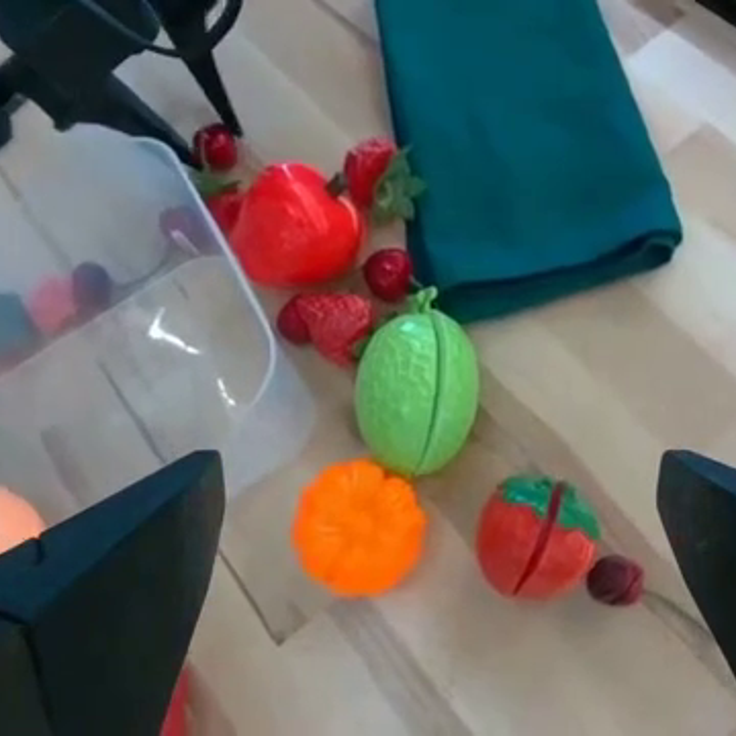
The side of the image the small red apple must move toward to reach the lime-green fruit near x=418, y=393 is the left.
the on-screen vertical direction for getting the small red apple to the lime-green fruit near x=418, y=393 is up
